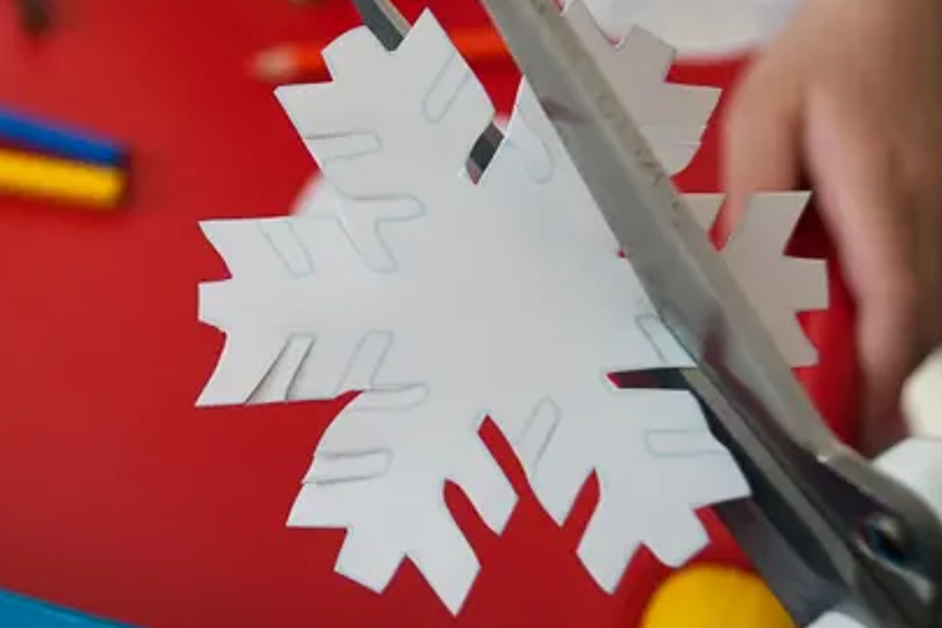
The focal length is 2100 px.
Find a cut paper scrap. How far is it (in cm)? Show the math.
Location: (482, 315)
Edge pixels: (277, 96), (696, 552)
Apparent size = sqrt((696 - 277)^2 + (552 - 96)^2) = 619 px
Physical size ≈ 12.9 cm
Depth = focal length * physical size / apparent size = 2100 * 12.9 / 619 = 43.8 cm
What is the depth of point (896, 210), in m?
0.588
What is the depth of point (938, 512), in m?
0.416
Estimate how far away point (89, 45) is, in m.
0.687
